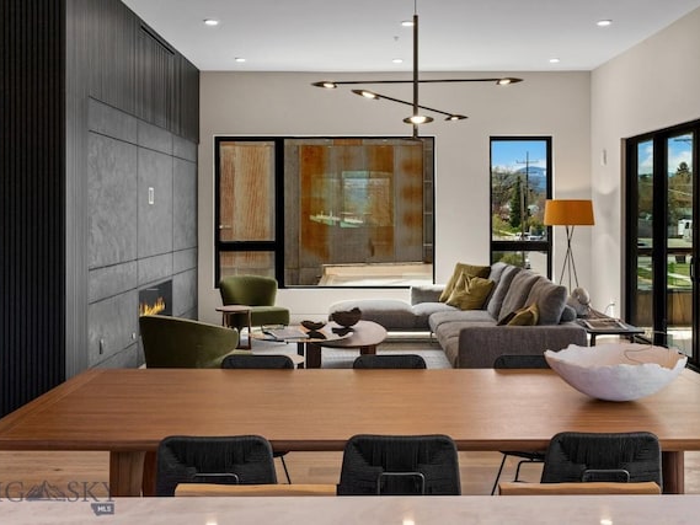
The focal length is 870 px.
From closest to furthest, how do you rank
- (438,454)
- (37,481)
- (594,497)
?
(594,497)
(438,454)
(37,481)

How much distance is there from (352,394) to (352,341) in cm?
336

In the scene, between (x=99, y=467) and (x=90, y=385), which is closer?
(x=90, y=385)

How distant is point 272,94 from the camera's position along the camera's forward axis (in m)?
10.2

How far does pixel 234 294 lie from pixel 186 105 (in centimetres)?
213

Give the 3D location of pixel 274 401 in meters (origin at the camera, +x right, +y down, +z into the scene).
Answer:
(-0.25, 0.46, 2.88)

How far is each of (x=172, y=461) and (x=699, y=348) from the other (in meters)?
6.01

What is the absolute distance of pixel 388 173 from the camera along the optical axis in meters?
10.6

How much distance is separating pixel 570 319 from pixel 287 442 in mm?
4371

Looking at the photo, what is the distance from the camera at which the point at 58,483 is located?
425 centimetres

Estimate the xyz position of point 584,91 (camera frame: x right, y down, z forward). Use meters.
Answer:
(2.79, -2.03, 10.24)

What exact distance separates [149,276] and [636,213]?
490 centimetres

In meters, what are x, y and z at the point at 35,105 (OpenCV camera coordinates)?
(-2.03, -1.02, 5.62)

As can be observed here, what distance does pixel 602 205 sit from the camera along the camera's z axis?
9786 mm

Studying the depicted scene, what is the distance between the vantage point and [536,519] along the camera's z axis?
51.2 inches

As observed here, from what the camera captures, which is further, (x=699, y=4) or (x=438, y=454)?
(x=699, y=4)

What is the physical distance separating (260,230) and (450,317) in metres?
3.25

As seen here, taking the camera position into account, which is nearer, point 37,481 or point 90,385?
point 90,385

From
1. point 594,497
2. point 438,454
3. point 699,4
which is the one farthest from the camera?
point 699,4

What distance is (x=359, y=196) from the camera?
10.6 meters

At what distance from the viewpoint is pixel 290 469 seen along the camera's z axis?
445cm

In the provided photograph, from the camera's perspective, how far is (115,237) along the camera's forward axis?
6731 mm

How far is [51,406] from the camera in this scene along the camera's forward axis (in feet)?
9.32
